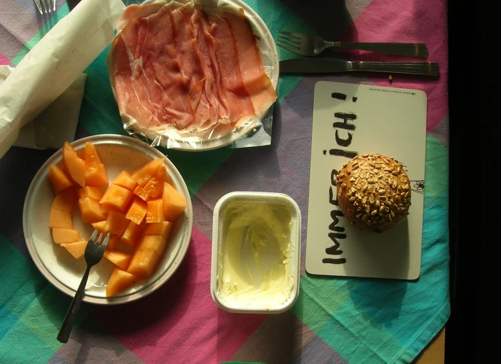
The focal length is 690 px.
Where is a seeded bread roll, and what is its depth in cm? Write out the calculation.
Position in the image: (373, 192)
Edges: (354, 157), (393, 226)
Size in the image = √((393 − 354)² + (226 − 157)²) = 79 px
Physical size ≈ 8.9 cm
Depth = focal length × physical size / size in the image = 690 × 8.9 / 79 = 77.7 cm
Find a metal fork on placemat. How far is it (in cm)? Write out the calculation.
Position in the image: (322, 45)
Edges: (276, 39), (427, 50)
Size in the image = √((427 − 276)² + (50 − 39)²) = 151 px
Physical size ≈ 18.5 cm
Depth = focal length × physical size / size in the image = 690 × 18.5 / 151 = 84.5 cm
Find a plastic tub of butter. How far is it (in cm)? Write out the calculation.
Position in the image: (256, 252)
Edges: (253, 312), (258, 193)
Size in the image = √((258 − 253)² + (312 − 193)²) = 119 px
Physical size ≈ 13.7 cm
Depth = focal length × physical size / size in the image = 690 × 13.7 / 119 = 79.4 cm
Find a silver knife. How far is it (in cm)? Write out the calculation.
Position in the image: (355, 66)
Edges: (279, 65), (438, 69)
Size in the image = √((438 − 279)² + (69 − 65)²) = 159 px
Physical size ≈ 19.4 cm
Depth = focal length × physical size / size in the image = 690 × 19.4 / 159 = 84.2 cm
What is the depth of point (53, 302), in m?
0.81
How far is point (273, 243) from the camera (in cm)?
81.4
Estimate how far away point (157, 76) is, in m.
0.82
